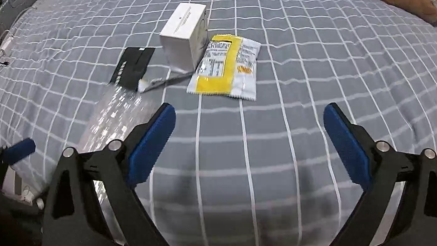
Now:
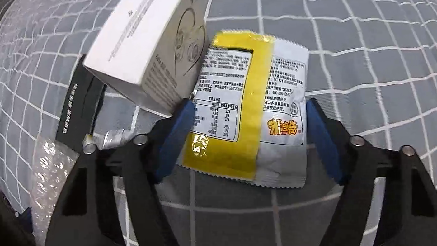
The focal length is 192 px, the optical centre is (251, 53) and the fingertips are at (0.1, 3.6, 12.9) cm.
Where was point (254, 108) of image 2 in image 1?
[231, 62]
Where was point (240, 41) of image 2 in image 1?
[225, 38]
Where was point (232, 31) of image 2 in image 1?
[221, 34]
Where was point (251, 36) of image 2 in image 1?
[231, 36]
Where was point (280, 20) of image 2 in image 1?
[246, 30]
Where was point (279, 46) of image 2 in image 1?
[245, 40]
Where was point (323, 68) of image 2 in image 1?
[268, 51]
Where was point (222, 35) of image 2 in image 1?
[216, 36]
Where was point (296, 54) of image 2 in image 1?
[253, 44]
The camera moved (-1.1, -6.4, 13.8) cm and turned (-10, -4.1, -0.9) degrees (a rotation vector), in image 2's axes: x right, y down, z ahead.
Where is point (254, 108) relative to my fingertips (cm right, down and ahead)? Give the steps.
Match in image 1: (231, 62)
Lens distortion: small
Corrected for the turn = (231, 62) rotated by (10, 4.1, 0.9) degrees = (245, 28)
Parallax in y = 28 − 108 = -80 px
Pixels from centre = 28 − 53 = -25 px
Depth = (focal length × move down − pixels from centre × move ahead) / parallax = (192 × (-6.4) − (-25) × 13.8) / (-80) = (-1228.8 − (-345)) / (-80) = -883.8 / (-80) = 11.0 cm
Right of the camera = (x − centre x) × depth / focal length = (254 − 251) × 11.0 / 192 = 0.2 cm
Down from the camera = (y − centre y) × depth / focal length = (108 − 53) × 11.0 / 192 = 3.2 cm
From the fingertips = (right, down, depth) − fingertips = (0.2, 3.2, 11.0) − (0.1, 3.6, 12.9) = (0.1, -0.4, -1.9) cm
Between the fingers? yes
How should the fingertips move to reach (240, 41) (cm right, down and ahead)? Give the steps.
Match in image 1: (225, 38)
Lens distortion: small
Corrected for the turn = (225, 38) rotated by (10, 4.1, 0.9) degrees = (239, 3)
Parallax in y = 3 − 41 = -38 px
Pixels from centre = 3 − 53 = -50 px
Depth = (focal length × move down − pixels from centre × move ahead) / parallax = (192 × (-6.4) − (-50) × 13.8) / (-38) = (-1228.8 − (-690)) / (-38) = -538.8 / (-38) = 14.2 cm
Right of the camera = (x − centre x) × depth / focal length = (240 − 251) × 14.2 / 192 = -0.8 cm
Down from the camera = (y − centre y) × depth / focal length = (41 − 53) × 14.2 / 192 = -0.9 cm
From the fingertips = (right, down, depth) − fingertips = (-0.8, -0.9, 14.2) − (0.1, 3.6, 12.9) = (-0.9, -4.5, 1.3) cm
Between the fingers? no
